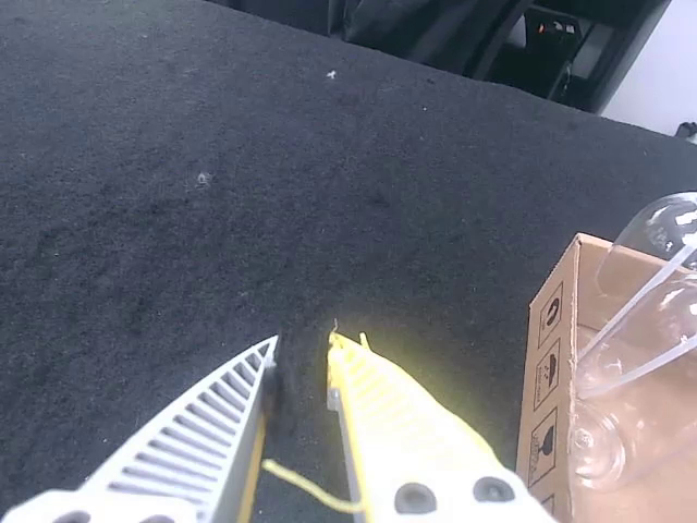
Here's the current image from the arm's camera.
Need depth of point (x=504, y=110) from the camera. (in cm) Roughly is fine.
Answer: About 36 centimeters
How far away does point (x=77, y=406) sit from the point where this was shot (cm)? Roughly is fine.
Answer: About 19 centimeters
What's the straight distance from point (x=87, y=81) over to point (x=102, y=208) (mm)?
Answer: About 114 millimeters
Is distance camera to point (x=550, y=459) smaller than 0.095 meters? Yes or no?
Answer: No
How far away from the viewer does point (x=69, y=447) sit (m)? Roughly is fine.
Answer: About 0.18 meters
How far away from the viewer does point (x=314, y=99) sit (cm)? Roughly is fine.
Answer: About 34 centimeters
